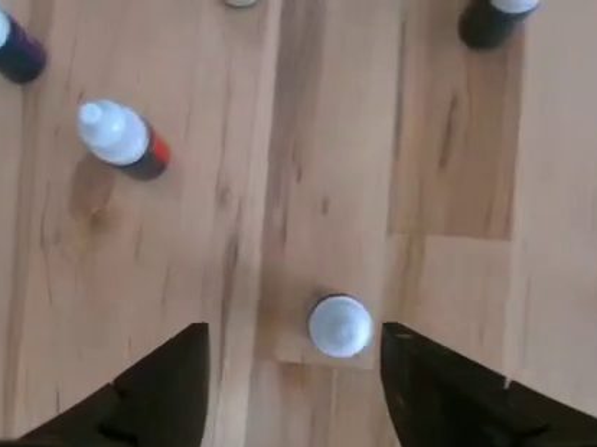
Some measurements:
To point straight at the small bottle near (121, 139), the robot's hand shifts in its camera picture up.
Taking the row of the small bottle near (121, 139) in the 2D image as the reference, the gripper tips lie below it.
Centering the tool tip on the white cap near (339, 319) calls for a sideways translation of 1.2 cm right.
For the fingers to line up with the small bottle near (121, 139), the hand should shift 5.0 cm left.
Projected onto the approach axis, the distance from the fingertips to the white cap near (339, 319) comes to 1.8 cm.
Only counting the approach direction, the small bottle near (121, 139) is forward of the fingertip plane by 4.6 cm.
